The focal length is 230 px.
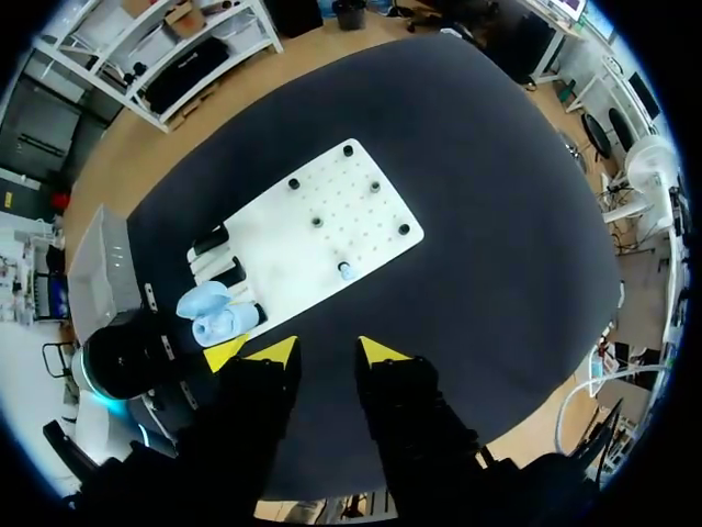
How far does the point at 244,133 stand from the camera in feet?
1.038

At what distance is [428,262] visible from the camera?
0.829ft

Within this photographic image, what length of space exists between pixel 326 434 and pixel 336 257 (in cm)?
24.2

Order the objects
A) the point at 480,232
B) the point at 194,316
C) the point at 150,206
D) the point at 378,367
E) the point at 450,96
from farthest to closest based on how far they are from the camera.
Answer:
1. the point at 150,206
2. the point at 450,96
3. the point at 480,232
4. the point at 194,316
5. the point at 378,367

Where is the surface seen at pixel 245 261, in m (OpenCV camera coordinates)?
(-0.118, 0.007, 0.285)

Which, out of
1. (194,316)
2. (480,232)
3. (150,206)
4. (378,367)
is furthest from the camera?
(150,206)

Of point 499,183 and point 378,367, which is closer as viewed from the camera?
point 378,367

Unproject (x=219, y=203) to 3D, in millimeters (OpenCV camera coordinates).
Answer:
(-172, -78, 307)

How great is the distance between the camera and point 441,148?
263 millimetres

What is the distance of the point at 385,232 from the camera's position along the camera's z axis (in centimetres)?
26.1

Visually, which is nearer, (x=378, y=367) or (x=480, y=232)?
(x=378, y=367)

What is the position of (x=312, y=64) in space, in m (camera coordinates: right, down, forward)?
(-0.169, -1.323, 1.187)

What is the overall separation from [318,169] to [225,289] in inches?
7.89

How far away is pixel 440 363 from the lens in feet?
0.777

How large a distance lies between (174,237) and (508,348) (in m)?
0.521

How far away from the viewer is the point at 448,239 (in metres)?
0.251

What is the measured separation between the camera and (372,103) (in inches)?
11.23

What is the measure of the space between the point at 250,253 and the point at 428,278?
22.0 cm

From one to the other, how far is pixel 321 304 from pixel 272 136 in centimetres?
25.0

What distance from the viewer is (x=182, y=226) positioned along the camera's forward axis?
0.317 metres

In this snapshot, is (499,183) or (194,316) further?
(499,183)

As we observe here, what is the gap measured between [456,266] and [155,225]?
0.490 m

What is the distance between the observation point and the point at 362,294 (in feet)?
0.856
